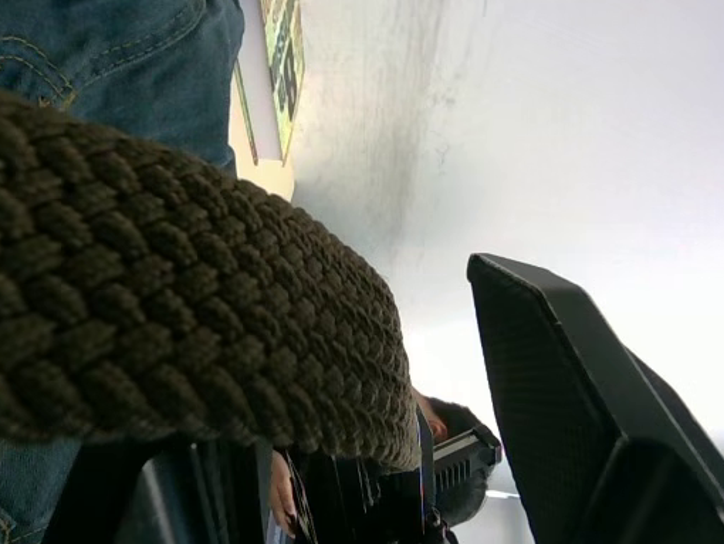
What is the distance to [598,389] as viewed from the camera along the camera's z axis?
6.2 cm

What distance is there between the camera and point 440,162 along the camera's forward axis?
82.4 cm

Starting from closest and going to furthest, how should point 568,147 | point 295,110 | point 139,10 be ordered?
point 139,10
point 295,110
point 568,147

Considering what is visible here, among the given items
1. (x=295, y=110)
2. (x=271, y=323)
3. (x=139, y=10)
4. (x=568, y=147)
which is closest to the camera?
(x=271, y=323)

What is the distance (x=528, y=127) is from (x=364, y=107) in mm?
221

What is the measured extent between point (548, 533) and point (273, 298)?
0.046 metres

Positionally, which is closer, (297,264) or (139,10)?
(297,264)

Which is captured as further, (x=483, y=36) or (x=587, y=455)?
(x=483, y=36)

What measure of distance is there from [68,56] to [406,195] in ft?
2.340

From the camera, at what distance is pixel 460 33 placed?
25.34 inches

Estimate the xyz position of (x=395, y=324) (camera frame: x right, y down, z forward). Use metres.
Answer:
(0.005, 0.007, 0.080)

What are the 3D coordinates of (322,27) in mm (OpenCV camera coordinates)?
(-42, -260, 588)

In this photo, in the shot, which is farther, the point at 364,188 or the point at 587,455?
the point at 364,188

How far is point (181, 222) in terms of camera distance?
0.194ft

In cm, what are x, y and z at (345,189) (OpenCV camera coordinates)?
(-2.7, -12.7, 86.1)

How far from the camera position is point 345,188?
857 mm

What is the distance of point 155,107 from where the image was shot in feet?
0.817

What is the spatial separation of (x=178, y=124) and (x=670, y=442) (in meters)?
0.256

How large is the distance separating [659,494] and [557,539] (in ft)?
0.054

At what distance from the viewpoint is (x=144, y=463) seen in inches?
2.34

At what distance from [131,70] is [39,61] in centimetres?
4.6

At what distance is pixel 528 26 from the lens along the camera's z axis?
0.627 meters

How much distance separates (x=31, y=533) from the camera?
0.642ft
